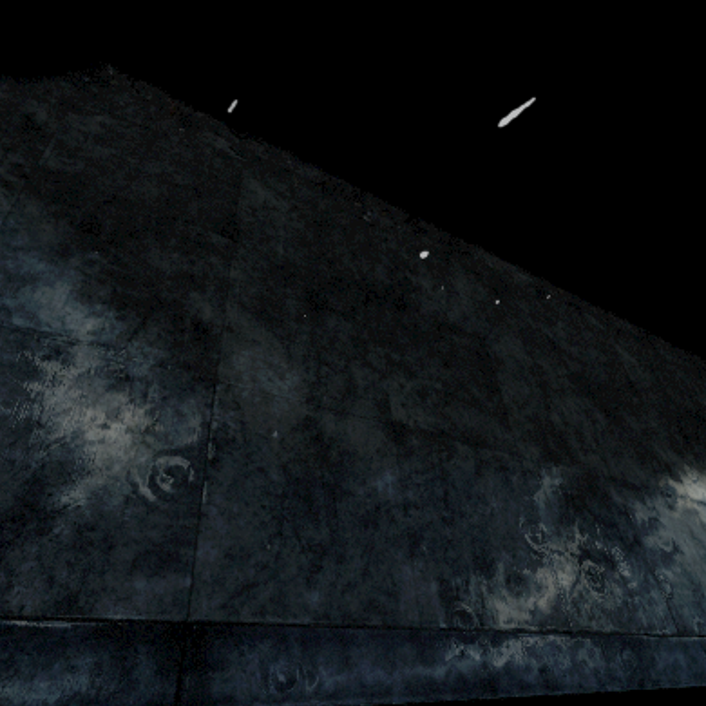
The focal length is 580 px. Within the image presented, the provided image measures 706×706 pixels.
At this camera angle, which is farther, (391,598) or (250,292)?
(250,292)

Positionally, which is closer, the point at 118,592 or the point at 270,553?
the point at 118,592

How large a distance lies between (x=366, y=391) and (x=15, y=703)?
238cm

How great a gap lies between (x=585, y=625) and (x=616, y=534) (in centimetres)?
103

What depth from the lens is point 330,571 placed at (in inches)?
128

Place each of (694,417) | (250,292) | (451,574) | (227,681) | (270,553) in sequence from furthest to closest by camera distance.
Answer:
(694,417), (250,292), (451,574), (270,553), (227,681)

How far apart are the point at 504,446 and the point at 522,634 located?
54.7 inches

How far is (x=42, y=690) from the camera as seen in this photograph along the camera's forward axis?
241cm

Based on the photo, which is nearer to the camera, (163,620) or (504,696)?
(163,620)

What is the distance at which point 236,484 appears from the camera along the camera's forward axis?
326 centimetres

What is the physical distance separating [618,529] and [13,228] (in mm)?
4828

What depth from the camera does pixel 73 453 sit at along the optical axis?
293cm

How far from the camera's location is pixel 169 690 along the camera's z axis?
2598mm

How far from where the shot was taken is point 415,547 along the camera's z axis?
3635mm

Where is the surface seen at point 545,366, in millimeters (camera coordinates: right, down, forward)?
(1988, 136, 5789)

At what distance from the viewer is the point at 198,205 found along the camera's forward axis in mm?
4358

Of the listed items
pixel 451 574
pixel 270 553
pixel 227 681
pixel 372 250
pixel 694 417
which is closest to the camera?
pixel 227 681

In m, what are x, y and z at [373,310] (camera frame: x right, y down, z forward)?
(0.19, -0.36, 4.77)

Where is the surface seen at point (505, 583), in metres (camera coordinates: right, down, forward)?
(1.00, 1.46, 3.85)

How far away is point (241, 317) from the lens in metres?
3.95

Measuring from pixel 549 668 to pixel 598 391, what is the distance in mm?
3233

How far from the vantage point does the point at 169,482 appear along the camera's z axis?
3087mm
